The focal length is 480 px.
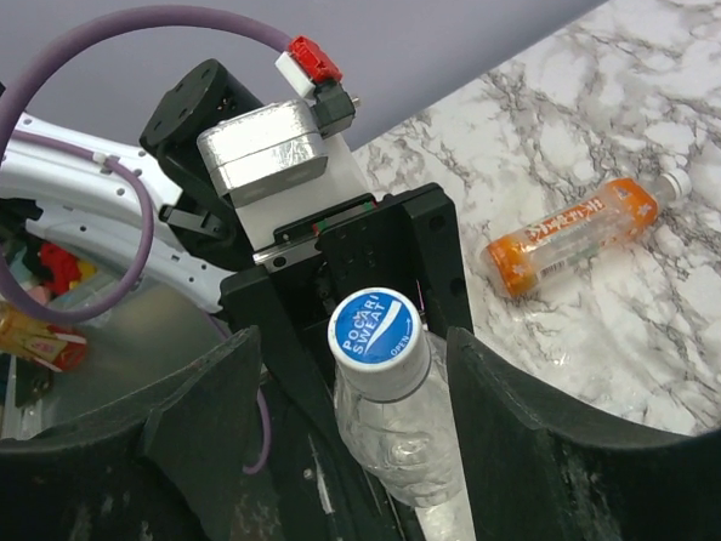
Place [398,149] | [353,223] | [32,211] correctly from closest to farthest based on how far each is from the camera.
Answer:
1. [353,223]
2. [32,211]
3. [398,149]

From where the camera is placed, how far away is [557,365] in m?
0.489

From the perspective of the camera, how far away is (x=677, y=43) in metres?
0.618

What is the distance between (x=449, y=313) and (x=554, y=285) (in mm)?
360

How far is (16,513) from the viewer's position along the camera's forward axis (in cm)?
5.0

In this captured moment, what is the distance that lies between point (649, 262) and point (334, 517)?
17.16 inches

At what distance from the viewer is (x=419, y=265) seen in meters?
0.220

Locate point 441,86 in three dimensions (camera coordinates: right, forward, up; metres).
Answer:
(0.132, 0.774, 0.299)

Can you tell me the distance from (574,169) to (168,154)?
1.678ft

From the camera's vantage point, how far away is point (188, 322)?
28.94 inches

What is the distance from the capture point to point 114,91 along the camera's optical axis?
62.4 centimetres

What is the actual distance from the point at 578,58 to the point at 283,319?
0.668m

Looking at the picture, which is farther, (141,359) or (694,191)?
(141,359)

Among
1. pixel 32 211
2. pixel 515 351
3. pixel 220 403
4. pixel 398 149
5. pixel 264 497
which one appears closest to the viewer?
pixel 220 403

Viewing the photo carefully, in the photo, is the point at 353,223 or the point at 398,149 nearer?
the point at 353,223

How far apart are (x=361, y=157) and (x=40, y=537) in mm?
738

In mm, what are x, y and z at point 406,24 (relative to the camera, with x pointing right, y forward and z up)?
(65, 683, 353)

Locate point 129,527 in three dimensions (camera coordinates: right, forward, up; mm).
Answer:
(-33, 67, -36)

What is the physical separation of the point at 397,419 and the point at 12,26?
2.076ft

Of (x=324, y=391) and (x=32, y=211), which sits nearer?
(x=324, y=391)

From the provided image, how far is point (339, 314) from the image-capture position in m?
0.153

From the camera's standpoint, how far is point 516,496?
7.1cm

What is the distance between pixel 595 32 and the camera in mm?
685
